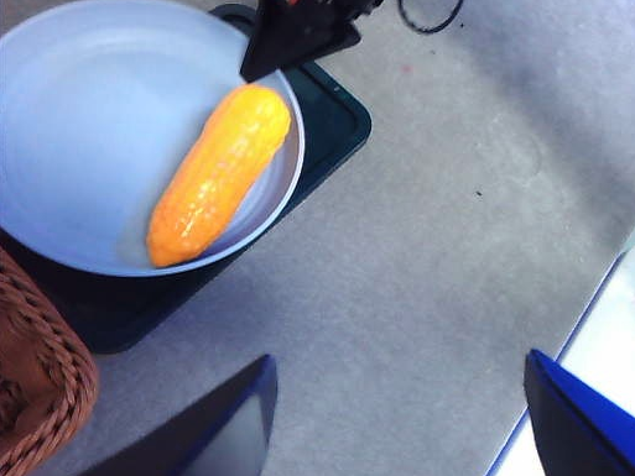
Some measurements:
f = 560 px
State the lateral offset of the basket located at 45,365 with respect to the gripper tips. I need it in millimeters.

Probably 183 millimeters to the left.

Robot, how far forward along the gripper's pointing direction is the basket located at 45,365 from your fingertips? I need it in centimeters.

Roughly 14.1 centimeters.

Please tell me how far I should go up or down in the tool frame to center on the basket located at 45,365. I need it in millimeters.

It's 93 millimeters down.

